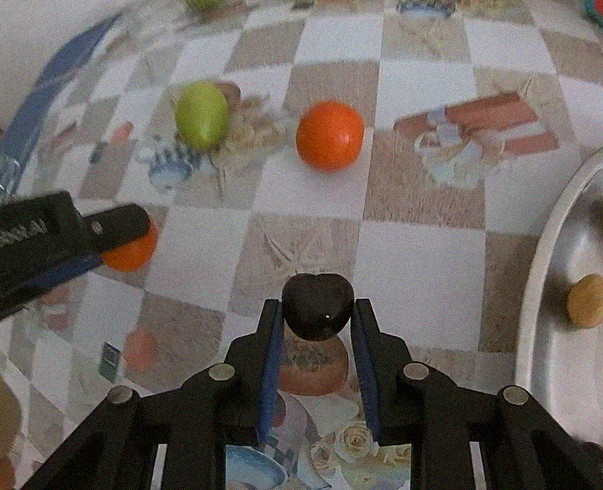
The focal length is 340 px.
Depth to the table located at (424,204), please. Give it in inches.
6.6 inches
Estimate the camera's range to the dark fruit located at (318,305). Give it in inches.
4.6 inches
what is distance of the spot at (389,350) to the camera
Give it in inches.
3.6 inches
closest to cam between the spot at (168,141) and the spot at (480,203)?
The spot at (480,203)
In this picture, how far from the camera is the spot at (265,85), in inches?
9.1 inches
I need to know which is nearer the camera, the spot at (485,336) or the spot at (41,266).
The spot at (41,266)
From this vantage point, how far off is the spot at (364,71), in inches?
8.2 inches
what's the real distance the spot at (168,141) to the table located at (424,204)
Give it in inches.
7.8 inches
